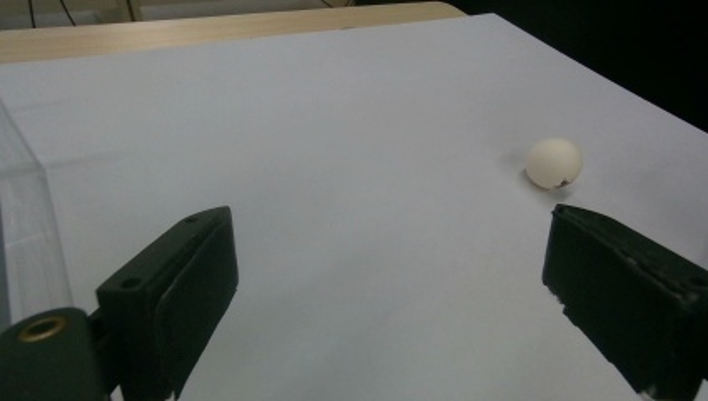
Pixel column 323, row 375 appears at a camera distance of 6.6 inches.
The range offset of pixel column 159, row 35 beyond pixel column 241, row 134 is 4.2 inches.
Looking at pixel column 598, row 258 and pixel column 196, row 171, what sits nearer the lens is pixel column 598, row 258.
